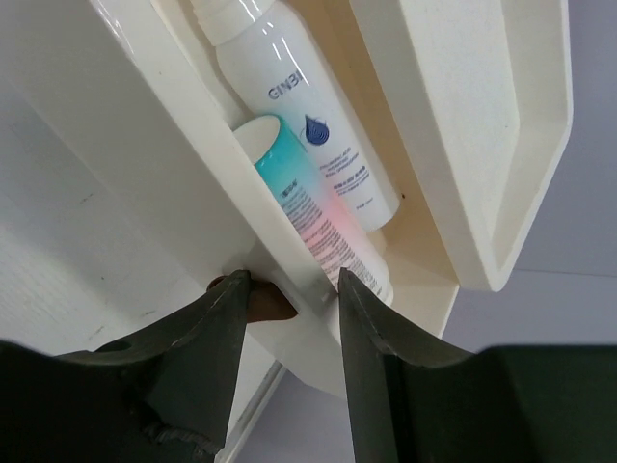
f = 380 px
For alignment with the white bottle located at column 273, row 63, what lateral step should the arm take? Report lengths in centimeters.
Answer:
Left: 1.1 cm.
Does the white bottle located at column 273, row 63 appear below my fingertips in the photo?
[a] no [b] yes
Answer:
[a]
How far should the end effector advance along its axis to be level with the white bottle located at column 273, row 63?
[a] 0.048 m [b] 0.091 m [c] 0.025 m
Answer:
[b]
